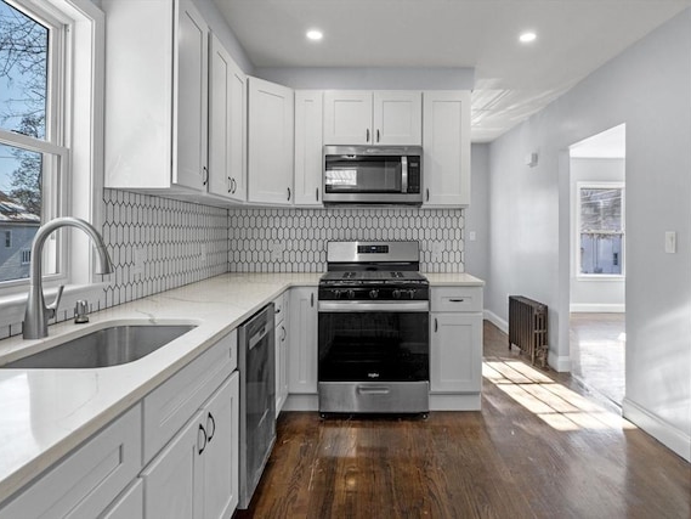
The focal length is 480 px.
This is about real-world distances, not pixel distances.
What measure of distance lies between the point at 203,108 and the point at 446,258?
2304 millimetres

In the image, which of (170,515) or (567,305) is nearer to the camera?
(170,515)

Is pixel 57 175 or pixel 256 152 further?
pixel 256 152

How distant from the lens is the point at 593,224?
25.6 feet

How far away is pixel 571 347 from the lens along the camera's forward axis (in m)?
5.44

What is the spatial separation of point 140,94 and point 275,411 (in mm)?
1735

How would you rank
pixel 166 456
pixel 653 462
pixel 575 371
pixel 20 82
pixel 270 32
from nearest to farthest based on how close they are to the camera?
1. pixel 166 456
2. pixel 20 82
3. pixel 653 462
4. pixel 270 32
5. pixel 575 371

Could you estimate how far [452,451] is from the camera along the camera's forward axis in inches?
110

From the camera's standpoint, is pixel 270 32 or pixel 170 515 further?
pixel 270 32

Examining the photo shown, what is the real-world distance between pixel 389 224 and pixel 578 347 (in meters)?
3.01

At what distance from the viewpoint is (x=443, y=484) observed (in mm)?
2409

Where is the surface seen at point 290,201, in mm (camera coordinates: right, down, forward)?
(-418, -448, 3700)

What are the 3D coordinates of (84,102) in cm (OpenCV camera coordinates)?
(-108, -65, 201)

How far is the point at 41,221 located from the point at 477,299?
103 inches

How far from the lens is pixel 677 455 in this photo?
2704 mm

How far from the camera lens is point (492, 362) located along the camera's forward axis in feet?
15.6

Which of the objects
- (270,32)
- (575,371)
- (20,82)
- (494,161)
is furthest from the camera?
(494,161)

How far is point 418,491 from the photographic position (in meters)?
2.34

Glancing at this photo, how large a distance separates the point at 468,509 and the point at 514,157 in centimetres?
464

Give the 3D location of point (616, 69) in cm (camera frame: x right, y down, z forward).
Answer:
(200, -140, 352)

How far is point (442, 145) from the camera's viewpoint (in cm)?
369

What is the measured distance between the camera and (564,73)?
3.95 m

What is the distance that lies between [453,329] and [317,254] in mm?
1294
